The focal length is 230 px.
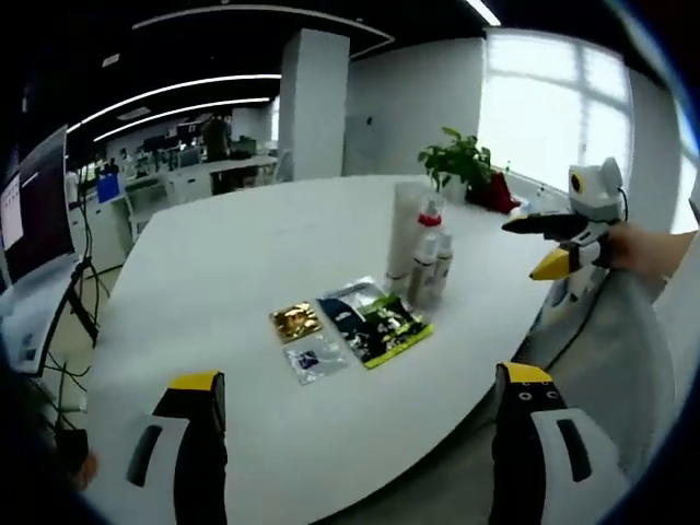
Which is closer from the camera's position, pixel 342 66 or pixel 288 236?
pixel 288 236

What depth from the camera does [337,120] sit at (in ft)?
8.946

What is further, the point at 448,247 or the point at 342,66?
the point at 342,66

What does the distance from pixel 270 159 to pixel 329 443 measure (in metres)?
2.749

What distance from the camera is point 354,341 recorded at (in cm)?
29.6

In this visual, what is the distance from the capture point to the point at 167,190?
1324 millimetres

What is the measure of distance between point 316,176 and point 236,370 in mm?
3078

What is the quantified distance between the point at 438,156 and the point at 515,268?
70.5cm

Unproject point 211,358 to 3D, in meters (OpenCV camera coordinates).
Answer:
(-0.191, 0.128, 0.247)

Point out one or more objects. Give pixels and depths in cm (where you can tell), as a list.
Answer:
- red-collared pump bottle (429, 224): 35.2 cm
- tall white tube (405, 230): 33.5 cm
- potted plant (459, 164): 89.6 cm
- silvery packet (352, 295): 37.7 cm
- gold sachet (295, 321): 32.6 cm
- small clear sachet (315, 357)

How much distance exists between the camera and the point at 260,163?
2.139 meters

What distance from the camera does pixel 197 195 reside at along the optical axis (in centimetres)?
183.1

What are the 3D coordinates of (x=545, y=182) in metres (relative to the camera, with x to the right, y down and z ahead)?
(1.889, -0.797, 1.620)

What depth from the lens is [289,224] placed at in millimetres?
633

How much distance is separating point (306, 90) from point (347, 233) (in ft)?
8.909

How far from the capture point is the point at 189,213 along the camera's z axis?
72.3 cm

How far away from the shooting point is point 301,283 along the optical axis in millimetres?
403

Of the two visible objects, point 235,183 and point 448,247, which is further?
point 235,183
